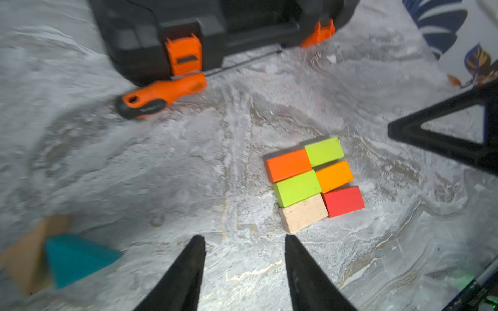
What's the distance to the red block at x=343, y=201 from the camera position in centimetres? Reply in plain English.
Depth: 23.8 cm.
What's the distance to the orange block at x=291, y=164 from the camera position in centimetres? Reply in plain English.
Depth: 23.5 cm.
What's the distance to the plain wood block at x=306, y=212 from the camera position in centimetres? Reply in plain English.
Depth: 22.4 cm.
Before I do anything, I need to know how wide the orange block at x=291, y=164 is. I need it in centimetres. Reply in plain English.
Something like 2.9 cm.
